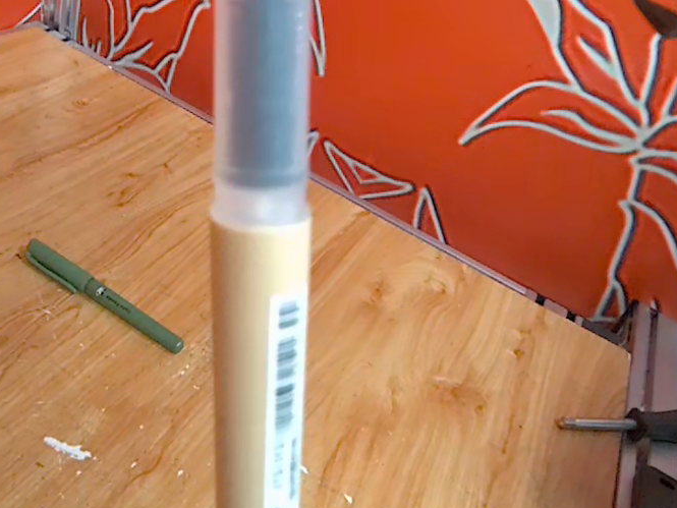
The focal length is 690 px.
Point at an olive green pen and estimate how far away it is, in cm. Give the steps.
Location: (106, 296)
Edge pixels: (26, 247), (181, 350)
Span in pixels = sqrt((181 - 26)**2 + (350 - 247)**2) = 186 px
True span ~ 13.8 cm
Depth = focal length * true span / span in pixels = 690 * 13.8 / 186 = 51.2 cm
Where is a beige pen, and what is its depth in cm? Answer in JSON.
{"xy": [259, 348], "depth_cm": 7.5}
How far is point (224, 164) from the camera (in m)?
0.073
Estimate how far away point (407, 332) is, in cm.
54.3
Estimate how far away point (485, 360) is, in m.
0.538
